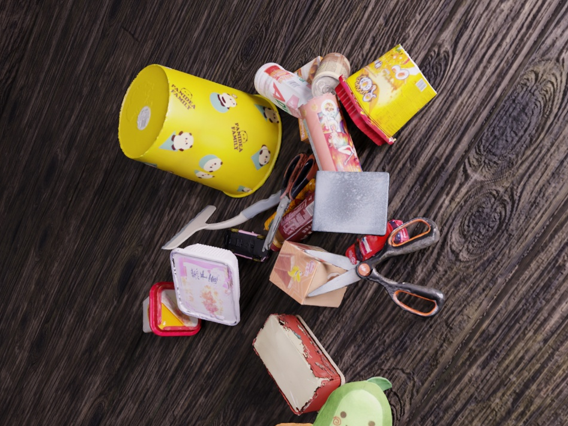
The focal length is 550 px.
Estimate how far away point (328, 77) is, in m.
0.945
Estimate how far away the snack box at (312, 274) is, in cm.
94.1
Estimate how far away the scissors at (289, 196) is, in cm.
100.4
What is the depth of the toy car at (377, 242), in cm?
89.0
